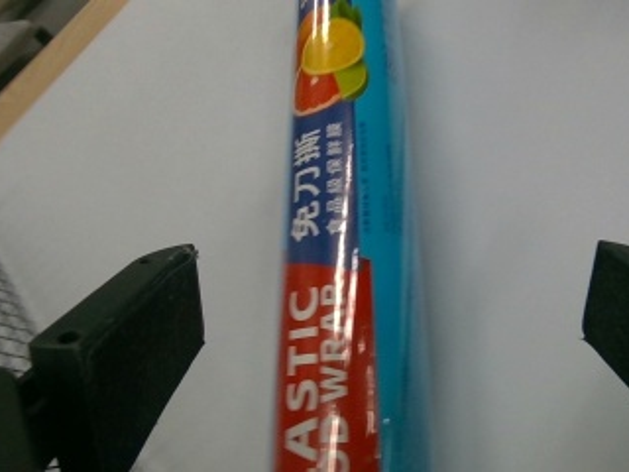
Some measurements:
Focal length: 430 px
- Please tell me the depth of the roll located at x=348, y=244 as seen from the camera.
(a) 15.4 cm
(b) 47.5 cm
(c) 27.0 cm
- (a)
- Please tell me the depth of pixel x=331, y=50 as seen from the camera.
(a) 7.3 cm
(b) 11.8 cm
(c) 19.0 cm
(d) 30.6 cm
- (c)
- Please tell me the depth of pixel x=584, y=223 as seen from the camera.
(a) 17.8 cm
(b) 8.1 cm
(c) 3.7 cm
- (a)
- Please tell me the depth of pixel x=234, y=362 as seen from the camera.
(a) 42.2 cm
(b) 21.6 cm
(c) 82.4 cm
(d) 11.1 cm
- (b)
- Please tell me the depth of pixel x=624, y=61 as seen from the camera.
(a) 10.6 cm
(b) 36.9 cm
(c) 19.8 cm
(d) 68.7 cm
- (c)
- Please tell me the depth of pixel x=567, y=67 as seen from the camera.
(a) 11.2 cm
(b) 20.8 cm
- (b)
